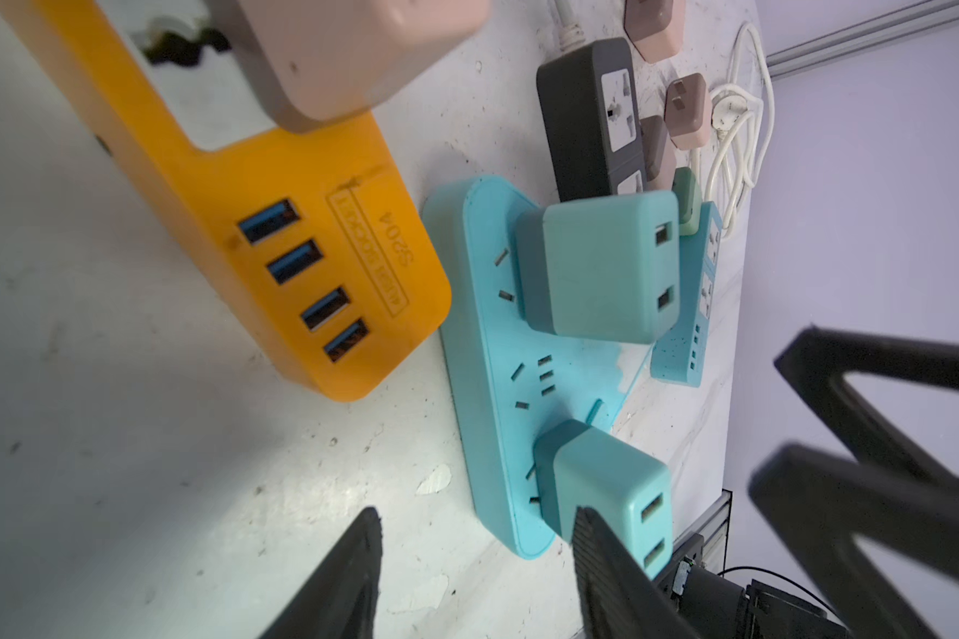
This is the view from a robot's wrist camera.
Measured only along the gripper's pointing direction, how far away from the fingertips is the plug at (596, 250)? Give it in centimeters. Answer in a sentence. For the fingertips to be even with the plug at (596, 250), the arm must advance 4.7 cm.
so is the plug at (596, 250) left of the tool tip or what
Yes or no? no
